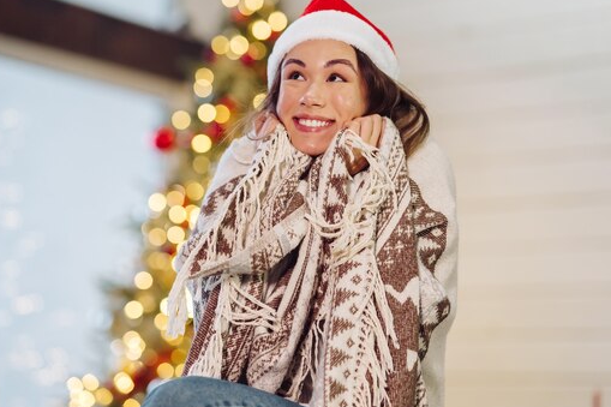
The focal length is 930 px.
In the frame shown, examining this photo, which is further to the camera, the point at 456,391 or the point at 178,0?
the point at 178,0

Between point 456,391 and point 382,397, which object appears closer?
point 382,397

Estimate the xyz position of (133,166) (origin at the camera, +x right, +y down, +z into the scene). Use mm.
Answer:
(-732, -159, 3961)

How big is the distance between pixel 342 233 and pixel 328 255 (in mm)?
85

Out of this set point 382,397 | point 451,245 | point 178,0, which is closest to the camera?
point 382,397

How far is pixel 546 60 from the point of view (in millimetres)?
3433

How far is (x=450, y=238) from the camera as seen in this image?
5.42 feet

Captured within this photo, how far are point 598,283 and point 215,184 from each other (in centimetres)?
193

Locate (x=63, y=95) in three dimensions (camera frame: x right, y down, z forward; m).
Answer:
(-0.96, -0.43, 3.66)

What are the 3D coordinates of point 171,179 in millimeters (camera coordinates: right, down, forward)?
(-513, -92, 3546)

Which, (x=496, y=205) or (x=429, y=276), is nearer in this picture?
(x=429, y=276)

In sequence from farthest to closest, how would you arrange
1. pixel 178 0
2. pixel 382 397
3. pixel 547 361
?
pixel 178 0, pixel 547 361, pixel 382 397

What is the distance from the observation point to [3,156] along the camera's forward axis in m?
3.43

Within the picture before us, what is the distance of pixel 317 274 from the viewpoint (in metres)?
1.59

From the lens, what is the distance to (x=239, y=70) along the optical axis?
11.6ft

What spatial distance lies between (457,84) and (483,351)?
104 centimetres

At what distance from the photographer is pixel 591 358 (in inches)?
127

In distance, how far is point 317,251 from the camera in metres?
1.59

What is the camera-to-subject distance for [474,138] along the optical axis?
3.57 metres

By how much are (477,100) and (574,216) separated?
0.61 meters

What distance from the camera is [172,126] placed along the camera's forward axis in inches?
145

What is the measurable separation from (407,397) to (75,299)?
8.05 ft

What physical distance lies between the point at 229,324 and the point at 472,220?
6.93 ft
